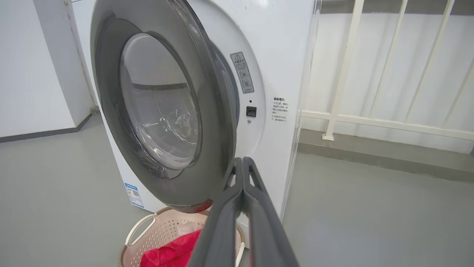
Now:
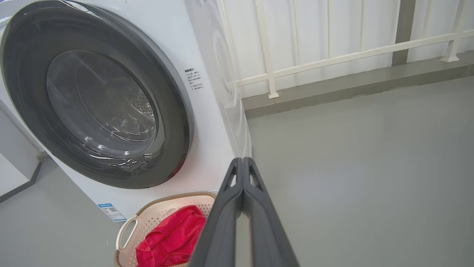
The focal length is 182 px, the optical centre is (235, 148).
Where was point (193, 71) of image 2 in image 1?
[283, 102]
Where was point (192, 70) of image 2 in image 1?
[282, 100]
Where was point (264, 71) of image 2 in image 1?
[327, 109]
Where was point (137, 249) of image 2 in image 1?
[144, 254]
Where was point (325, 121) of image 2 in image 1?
[378, 189]
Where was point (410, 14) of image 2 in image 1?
out of view
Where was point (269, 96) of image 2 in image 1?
[323, 137]
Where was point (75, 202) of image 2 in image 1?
[104, 165]
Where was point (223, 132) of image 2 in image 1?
[282, 173]
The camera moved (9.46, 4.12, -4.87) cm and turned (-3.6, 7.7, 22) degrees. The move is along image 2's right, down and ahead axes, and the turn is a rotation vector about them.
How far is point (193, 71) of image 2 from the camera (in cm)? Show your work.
Match in image 1: (283, 102)
Lens distortion: small
Corrected for the turn = (283, 102) rotated by (3.6, -7.7, -22) degrees = (236, 81)
Parallax in x = 236 - 193 = 43 px
Pixels from centre = 236 - 235 = 1 px
Depth = (focal length × move right - pixels from centre × move ahead) / parallax = (182 × 9.46 - 1 × (-4.87)) / 43 = (1721.72 - (-4.87)) / 43 = 1726.59 / 43 = 40.2 cm
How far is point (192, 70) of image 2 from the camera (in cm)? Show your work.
Match in image 1: (282, 100)
Lens distortion: small
Corrected for the turn = (282, 100) rotated by (3.6, -7.7, -22) degrees = (235, 79)
Parallax in x = 235 - 192 = 43 px
Pixels from centre = 235 - 235 = 0 px
Depth = (focal length × move right - pixels from centre × move ahead) / parallax = (182 × 9.46 - 0 × (-4.87)) / 43 = (1721.72 - 0) / 43 = 1721.72 / 43 = 40.0 cm
